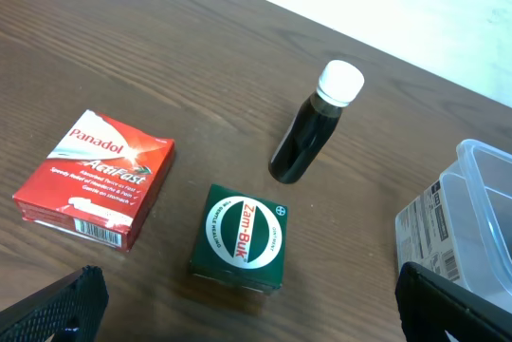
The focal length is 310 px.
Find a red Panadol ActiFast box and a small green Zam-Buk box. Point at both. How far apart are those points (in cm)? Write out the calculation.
Red Panadol ActiFast box: pixel (86, 195), depth ≈ 19.4 cm
Small green Zam-Buk box: pixel (238, 253), depth ≈ 20.5 cm
Offset across the image ≈ 10.3 cm
Depth offset = 20.5 - 19.4 = 1.1 cm
Straight-line distance = √(offset across the image² + depth offset²) = √(10.3² + 1.1²) = 10.4 cm
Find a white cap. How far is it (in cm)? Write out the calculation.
Location: (341, 79)
Opposite edges: (327, 101), (352, 64)
Apparent size = √((352 - 327)² + (101 - 64)²) = 45 px
True size ≈ 3.3 cm
Distance = focal length × true size / apparent size = 310 × 3.3 / 45 = 22.7 cm
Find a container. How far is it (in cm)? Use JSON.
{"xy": [470, 227], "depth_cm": 21.1}
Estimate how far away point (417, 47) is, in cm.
53.1
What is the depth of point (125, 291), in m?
0.194
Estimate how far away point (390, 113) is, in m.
0.421
